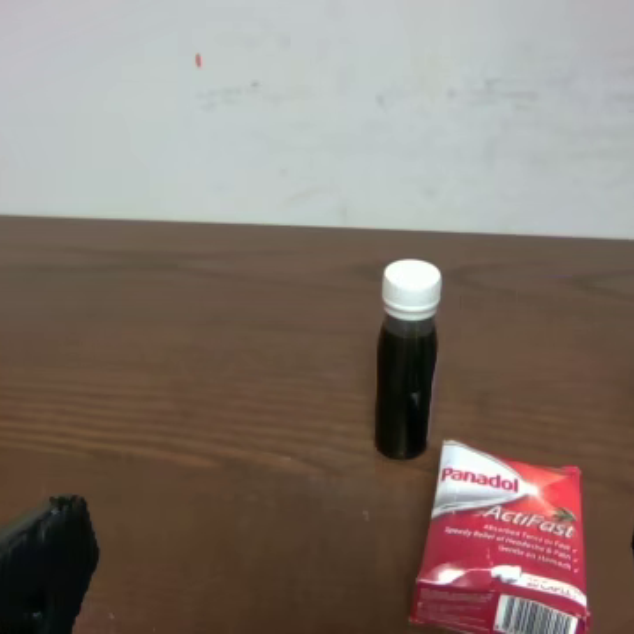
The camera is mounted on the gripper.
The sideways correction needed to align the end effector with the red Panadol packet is 6.2 centimetres to the right.
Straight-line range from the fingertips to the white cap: 20.2 centimetres.
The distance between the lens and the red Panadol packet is 23.2 centimetres.
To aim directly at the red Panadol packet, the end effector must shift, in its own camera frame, down.
